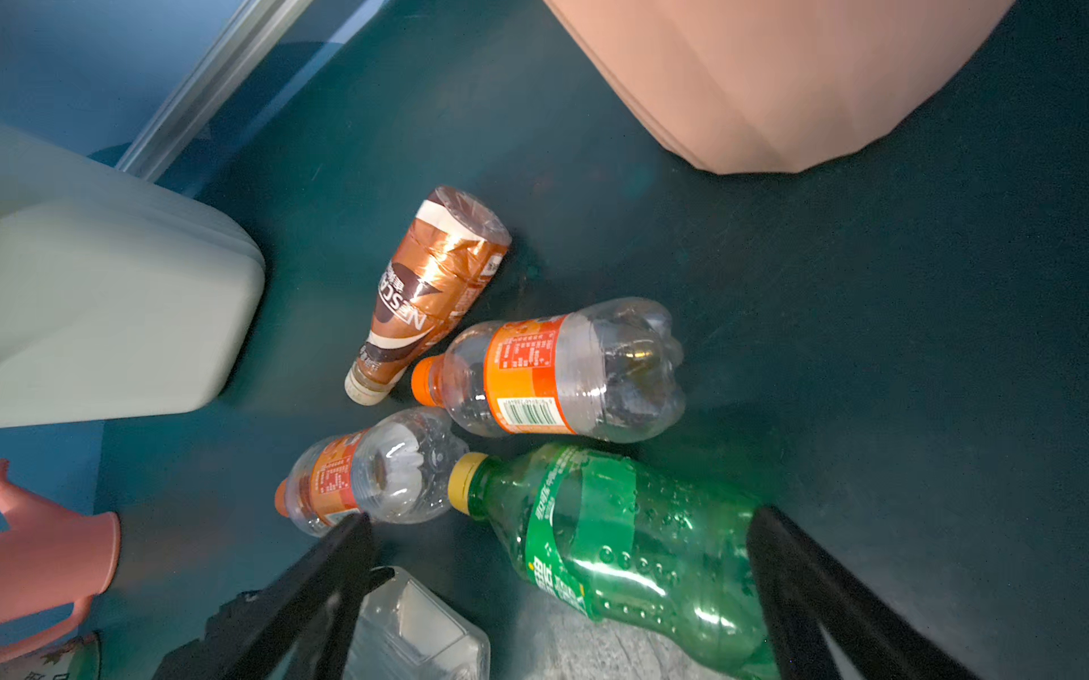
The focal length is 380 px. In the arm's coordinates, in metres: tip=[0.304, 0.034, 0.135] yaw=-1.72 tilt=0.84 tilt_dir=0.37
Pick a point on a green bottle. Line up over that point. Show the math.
Green bottle: pixel (619, 530)
Where the gripper would land: (629, 486)
Offset right in the picture ≈ -0.003 m
Offset up in the picture ≈ -0.015 m
Picture right, in the arm's axes = (cos(yaw), sin(yaw)) = (cos(-1.72), sin(-1.72)) = (-0.149, -0.989)
Picture up, in the arm's axes = (-sin(yaw), cos(yaw)) = (0.989, -0.149)
Move = offset right × picture right + offset up × picture up = -0.003 × (-0.149, -0.989) + (-0.015) × (0.989, -0.149) = (-0.014, 0.005) m
Goal = tip + move = (0.304, 0.034) + (-0.014, 0.005) = (0.290, 0.039) m
Length of the move = √((-0.014)² + 0.005²) = 0.015 m
Lined up already (within 0.02 m)? 0.015 < 0.02, so yes
